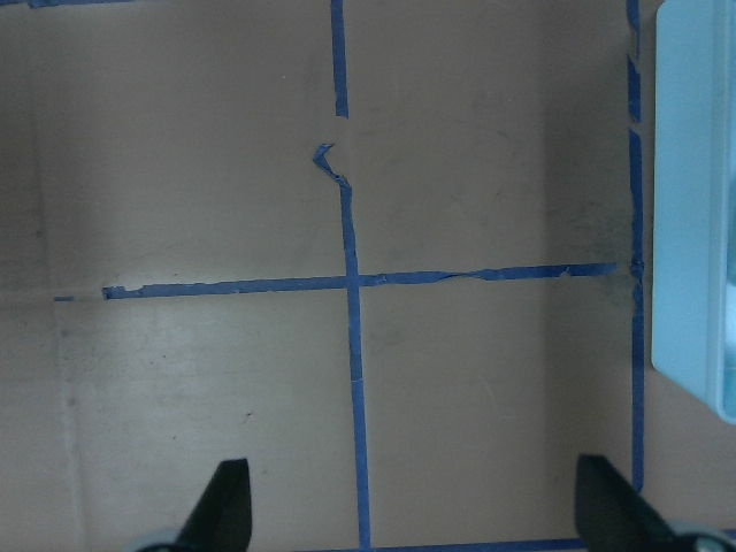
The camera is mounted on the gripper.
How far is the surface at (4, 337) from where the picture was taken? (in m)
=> 0.448 m
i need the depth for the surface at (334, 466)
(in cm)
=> 46.0 cm
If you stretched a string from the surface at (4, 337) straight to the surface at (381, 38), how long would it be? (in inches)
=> 15.8 in
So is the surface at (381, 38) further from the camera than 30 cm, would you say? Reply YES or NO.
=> YES
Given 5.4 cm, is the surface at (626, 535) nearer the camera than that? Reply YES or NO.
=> NO
